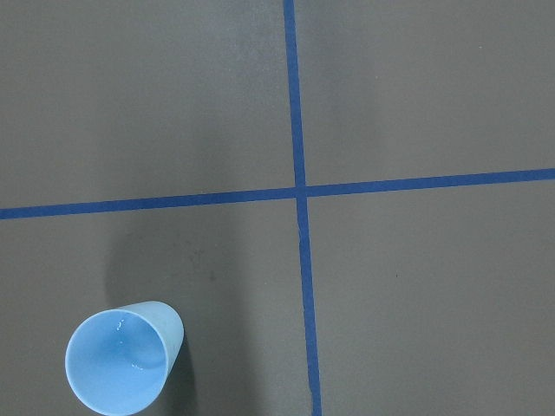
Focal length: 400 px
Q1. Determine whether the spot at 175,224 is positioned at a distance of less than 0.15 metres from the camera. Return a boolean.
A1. False

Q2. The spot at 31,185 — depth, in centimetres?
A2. Approximately 38 centimetres.

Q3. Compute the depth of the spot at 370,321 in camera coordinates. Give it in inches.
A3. The spot at 370,321 sits about 14 inches away.

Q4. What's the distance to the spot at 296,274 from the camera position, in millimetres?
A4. The depth is 370 millimetres.

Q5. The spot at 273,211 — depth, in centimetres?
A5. Somewhere near 37 centimetres.

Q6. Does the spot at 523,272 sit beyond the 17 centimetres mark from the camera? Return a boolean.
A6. True

